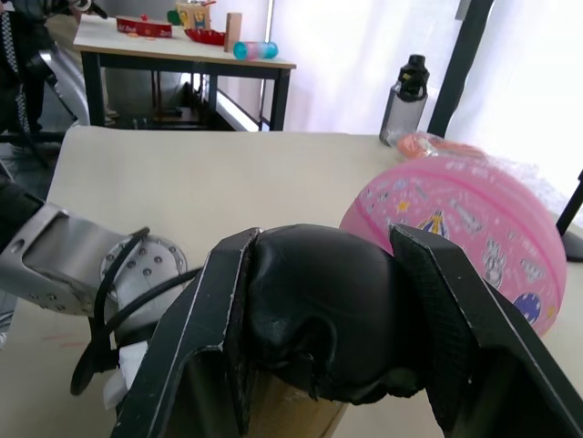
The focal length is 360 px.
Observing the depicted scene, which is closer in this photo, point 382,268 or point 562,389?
point 562,389

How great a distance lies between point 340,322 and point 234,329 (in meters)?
0.019

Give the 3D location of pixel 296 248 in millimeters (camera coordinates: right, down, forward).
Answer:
(1, 7, 75)

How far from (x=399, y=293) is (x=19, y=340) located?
317 millimetres

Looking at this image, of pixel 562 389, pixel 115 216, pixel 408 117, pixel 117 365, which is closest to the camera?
pixel 562 389

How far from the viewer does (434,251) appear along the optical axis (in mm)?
72

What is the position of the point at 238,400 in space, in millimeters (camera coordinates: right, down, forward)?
(-9, 32, 61)

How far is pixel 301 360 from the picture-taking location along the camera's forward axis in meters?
0.063

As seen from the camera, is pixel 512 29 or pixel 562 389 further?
pixel 512 29

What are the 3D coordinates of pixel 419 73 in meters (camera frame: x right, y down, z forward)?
(0.274, -0.305, 0.759)

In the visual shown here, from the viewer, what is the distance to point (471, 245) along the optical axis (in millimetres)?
212

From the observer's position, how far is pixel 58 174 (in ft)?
1.661

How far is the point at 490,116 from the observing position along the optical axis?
86.9 centimetres

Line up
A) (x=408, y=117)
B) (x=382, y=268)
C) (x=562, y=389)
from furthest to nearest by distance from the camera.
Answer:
1. (x=408, y=117)
2. (x=382, y=268)
3. (x=562, y=389)

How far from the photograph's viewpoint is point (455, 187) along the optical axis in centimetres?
23.2

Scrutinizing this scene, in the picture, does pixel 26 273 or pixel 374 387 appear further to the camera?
pixel 26 273

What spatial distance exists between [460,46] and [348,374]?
1.048 metres

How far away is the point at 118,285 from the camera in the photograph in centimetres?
22.6

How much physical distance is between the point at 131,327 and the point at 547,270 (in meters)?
0.256

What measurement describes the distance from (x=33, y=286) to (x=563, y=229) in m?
0.621

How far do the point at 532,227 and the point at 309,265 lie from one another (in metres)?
0.209

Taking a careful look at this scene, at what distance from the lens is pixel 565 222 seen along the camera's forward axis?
19.57 inches

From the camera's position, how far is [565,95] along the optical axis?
722mm
